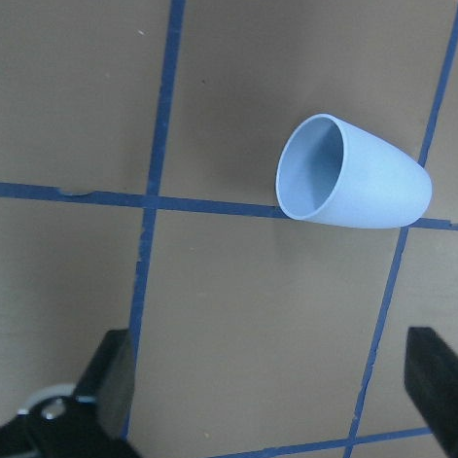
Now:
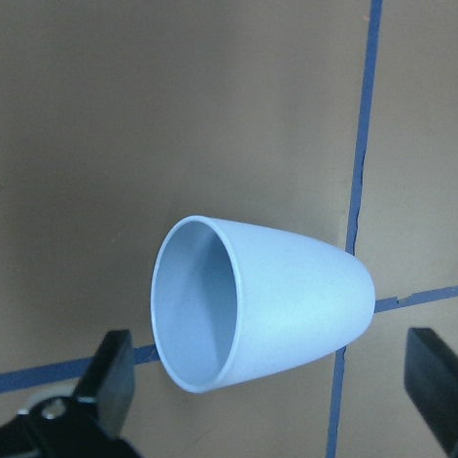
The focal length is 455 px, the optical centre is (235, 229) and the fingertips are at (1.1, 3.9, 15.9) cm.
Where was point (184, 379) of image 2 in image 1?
[291, 212]
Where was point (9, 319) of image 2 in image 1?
[195, 165]
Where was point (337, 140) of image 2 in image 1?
[422, 89]
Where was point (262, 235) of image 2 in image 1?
[365, 136]
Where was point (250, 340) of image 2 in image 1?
[344, 193]
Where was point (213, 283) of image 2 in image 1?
[320, 166]
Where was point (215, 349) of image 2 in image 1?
[313, 203]
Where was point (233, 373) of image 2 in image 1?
[329, 214]
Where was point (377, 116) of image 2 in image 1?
[455, 76]
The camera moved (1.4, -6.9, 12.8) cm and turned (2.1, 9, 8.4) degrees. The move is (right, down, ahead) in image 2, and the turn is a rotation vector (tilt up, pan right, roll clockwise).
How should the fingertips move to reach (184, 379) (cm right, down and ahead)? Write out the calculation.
Same point in image 1: (291, 212)
Lens distortion: small
Corrected for the turn = (291, 212) rotated by (-2.1, -9, -8.4) degrees = (218, 226)
Disparity in y = 226 - 379 = -153 px
Pixels from centre = 226 - 229 = -3 px
Depth = (focal length · move down - pixels from centre · move ahead) / disparity = (455 · (-6.9) - (-3) · 12.8) / (-153) = (-3139.5 - (-38.4)) / (-153) = -3101.1 / (-153) = 20.3 cm
Right of the camera = (x - centre x) · depth / focal length = (184 - 235) · 20.3 / 455 = -2.3 cm
Down from the camera = (y - centre y) · depth / focal length = (379 - 229) · 20.3 / 455 = 6.7 cm
From the fingertips = (right, down, depth) - fingertips = (-2.3, 6.7, 20.3) - (1.1, 3.9, 15.9) = (-3.4, 2.8, 4.4) cm
Between the fingers? no
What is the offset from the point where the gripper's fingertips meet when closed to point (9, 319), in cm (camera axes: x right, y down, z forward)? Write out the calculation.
Same point in image 1: (195, 165)
Lens distortion: small
Corrected for the turn = (195, 165) rotated by (-2.1, -9, -8.4) degrees = (114, 192)
Disparity in y = 192 - 319 = -127 px
Pixels from centre = 192 - 229 = -37 px
Depth = (focal length · move down - pixels from centre · move ahead) / disparity = (455 · (-6.9) - (-37) · 12.8) / (-127) = (-3139.5 - (-473.6)) / (-127) = -2665.9 / (-127) = 21.0 cm
Right of the camera = (x - centre x) · depth / focal length = (9 - 235) · 21.0 / 455 = -10.4 cm
Down from the camera = (y - centre y) · depth / focal length = (319 - 229) · 21.0 / 455 = 4.2 cm
From the fingertips = (right, down, depth) - fingertips = (-10.4, 4.2, 21.0) - (1.1, 3.9, 15.9) = (-11.5, 0.3, 5.1) cm
Between the fingers? no
